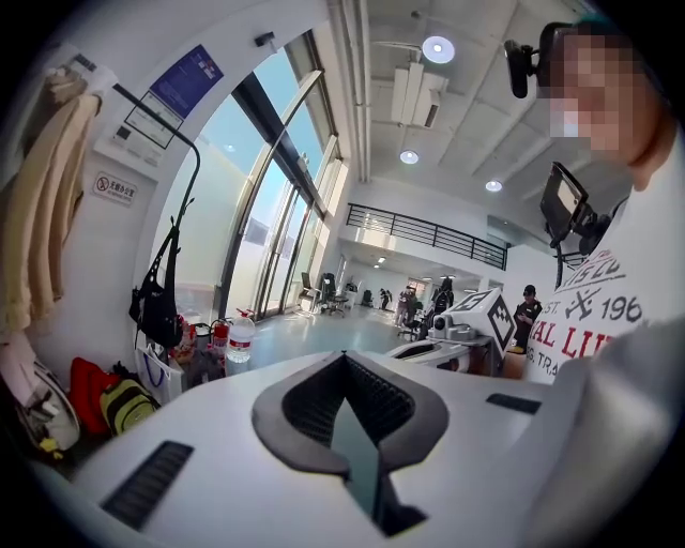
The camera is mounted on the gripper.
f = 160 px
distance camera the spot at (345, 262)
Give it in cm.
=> The depth is 638.6cm.
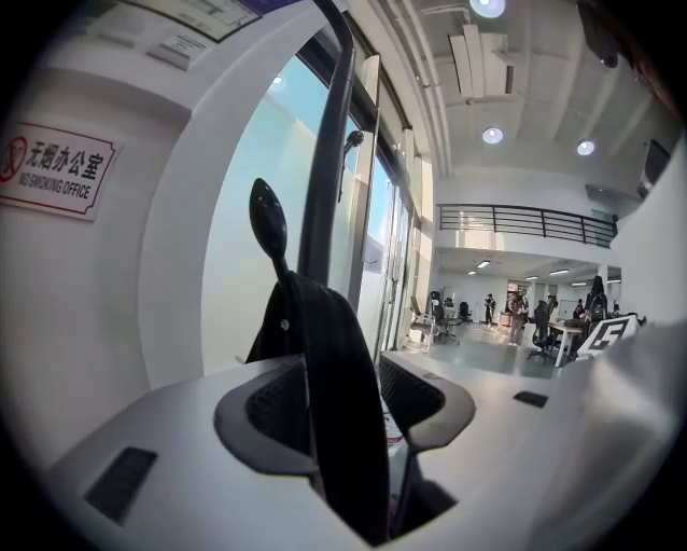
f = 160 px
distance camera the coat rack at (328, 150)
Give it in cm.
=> The depth is 11.1cm.
